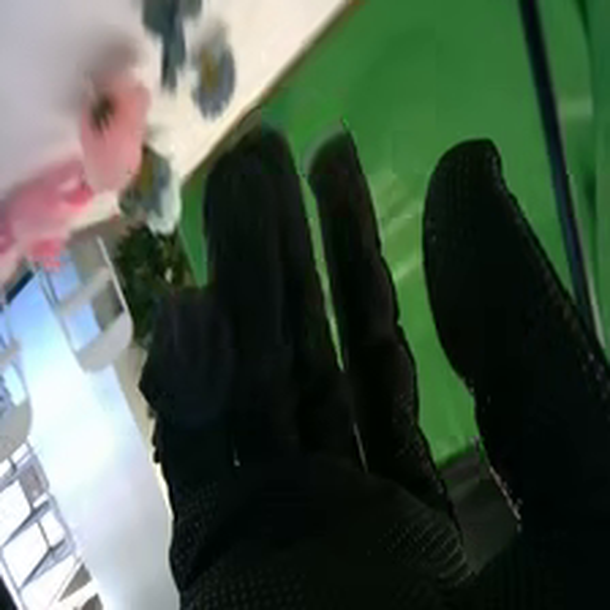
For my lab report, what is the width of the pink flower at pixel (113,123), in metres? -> 0.035 m
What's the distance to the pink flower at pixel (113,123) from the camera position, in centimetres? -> 17.5 cm
